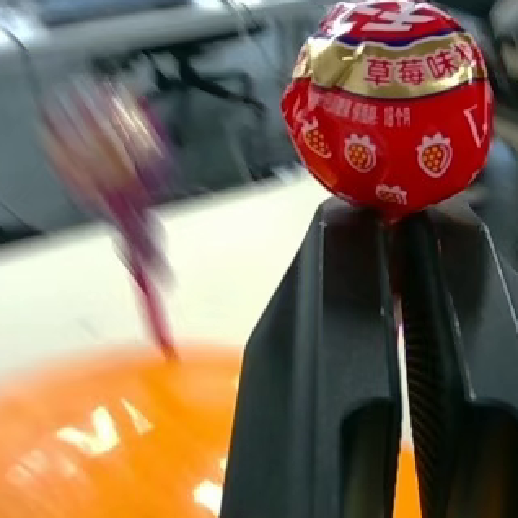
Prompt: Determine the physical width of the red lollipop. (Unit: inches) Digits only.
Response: 1.1

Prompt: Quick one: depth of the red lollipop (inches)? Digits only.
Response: 3.1

